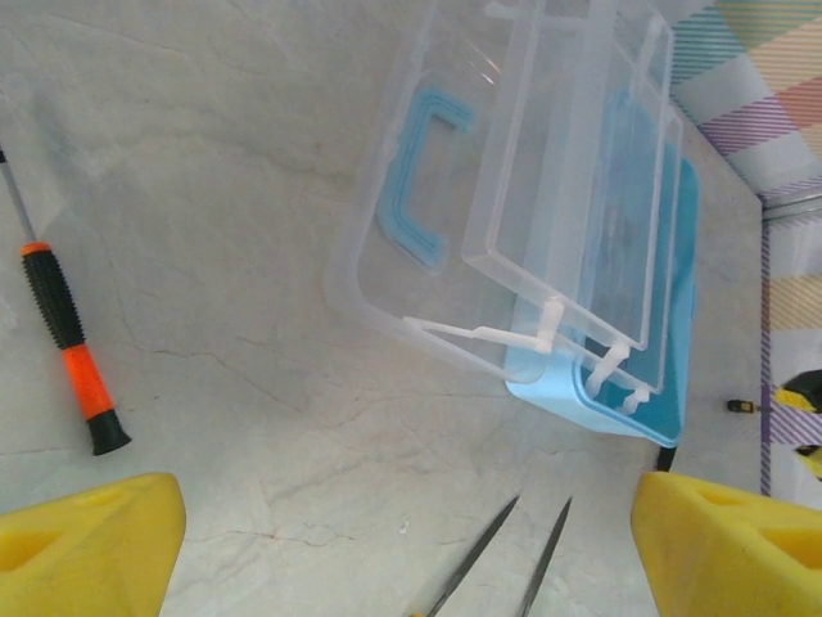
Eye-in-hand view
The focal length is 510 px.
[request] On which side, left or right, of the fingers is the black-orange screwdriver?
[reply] left
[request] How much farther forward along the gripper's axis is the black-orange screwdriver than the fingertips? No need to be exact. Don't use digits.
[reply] twelve centimetres
